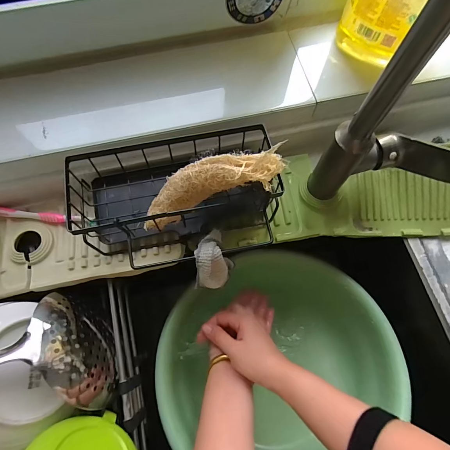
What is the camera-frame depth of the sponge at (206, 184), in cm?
31.2
